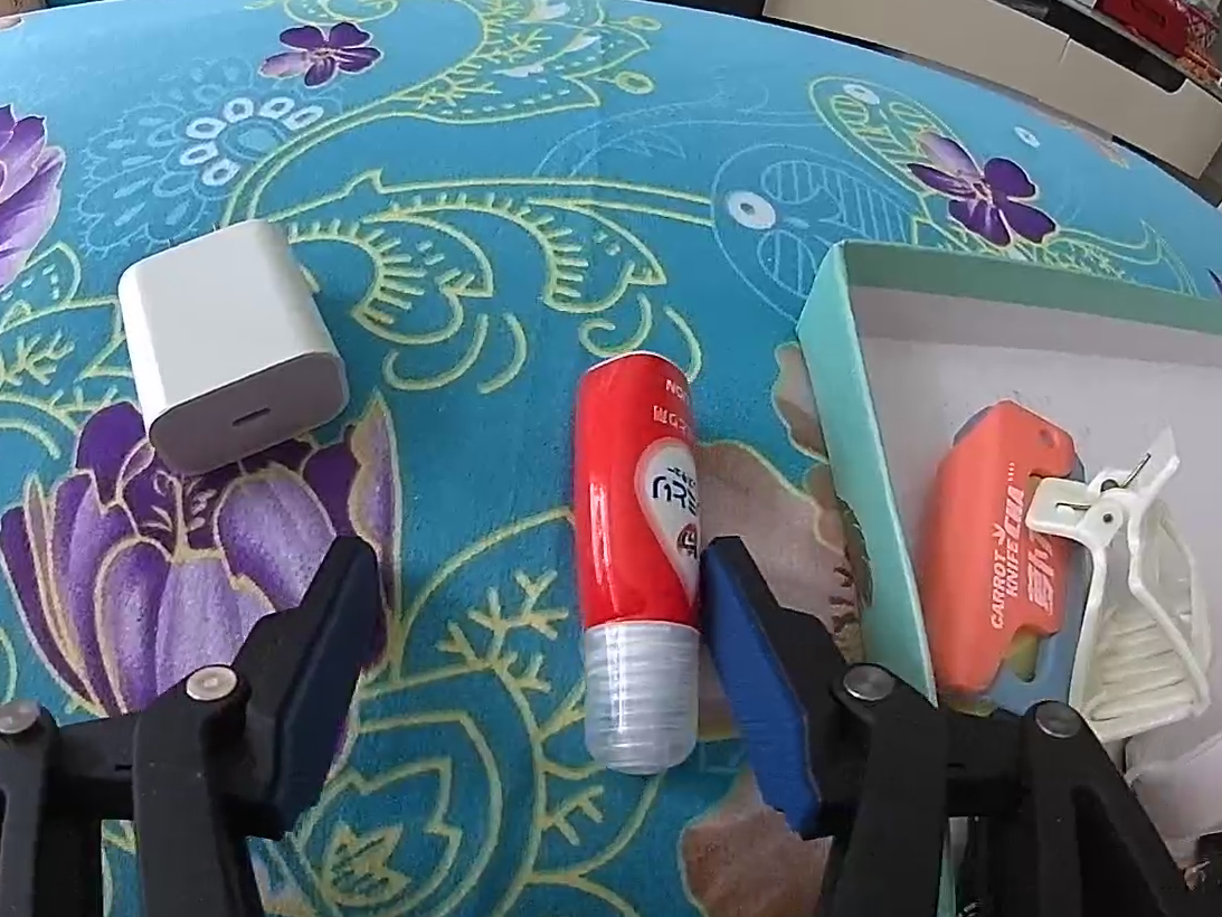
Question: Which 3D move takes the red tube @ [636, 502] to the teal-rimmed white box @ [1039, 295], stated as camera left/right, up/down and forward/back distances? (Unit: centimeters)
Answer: Right by 12.4 cm, then up by 4.3 cm, then forward by 4.1 cm.

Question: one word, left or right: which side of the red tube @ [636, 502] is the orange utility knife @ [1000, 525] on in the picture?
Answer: Right.

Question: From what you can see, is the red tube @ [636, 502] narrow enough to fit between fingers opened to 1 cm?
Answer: No.

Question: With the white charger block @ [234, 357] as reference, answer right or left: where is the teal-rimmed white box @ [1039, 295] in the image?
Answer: Right.

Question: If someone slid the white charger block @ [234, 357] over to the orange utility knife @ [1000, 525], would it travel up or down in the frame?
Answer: Down.

